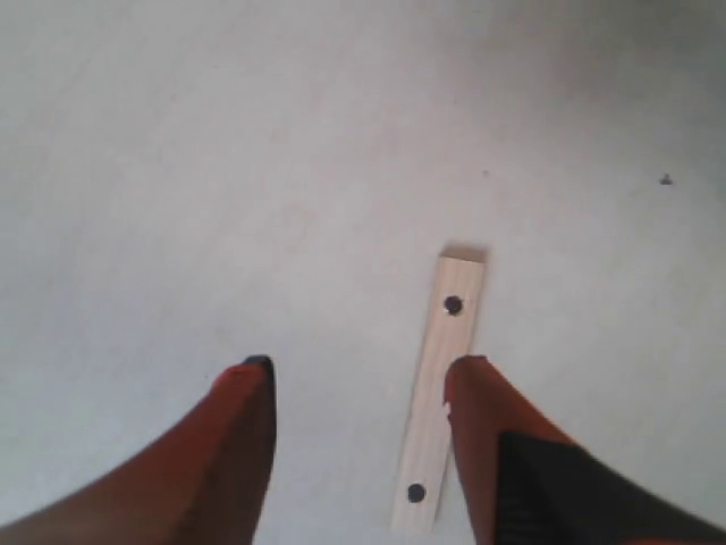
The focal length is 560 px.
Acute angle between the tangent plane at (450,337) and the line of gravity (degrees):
88°
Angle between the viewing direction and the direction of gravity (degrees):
6°
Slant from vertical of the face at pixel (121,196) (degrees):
90°
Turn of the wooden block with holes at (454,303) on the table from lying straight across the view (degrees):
79°
